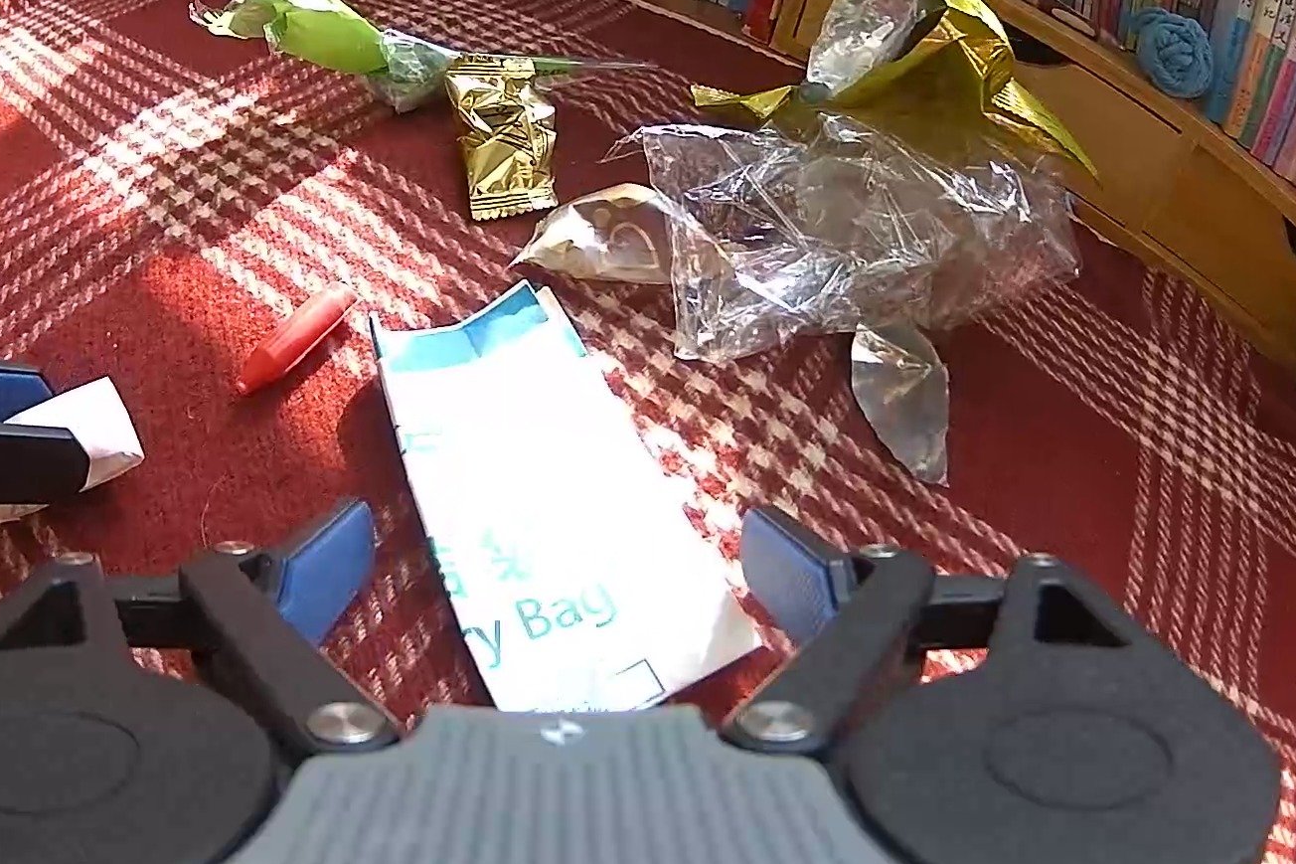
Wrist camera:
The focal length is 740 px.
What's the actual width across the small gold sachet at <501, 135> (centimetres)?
Approximately 3.6 cm.

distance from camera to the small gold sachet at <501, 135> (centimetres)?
Approximately 25.8 cm.

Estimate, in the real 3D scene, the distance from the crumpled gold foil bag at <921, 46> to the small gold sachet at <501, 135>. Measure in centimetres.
Approximately 14.7 cm.

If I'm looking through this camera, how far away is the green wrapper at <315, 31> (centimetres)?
Approximately 24.2 cm.

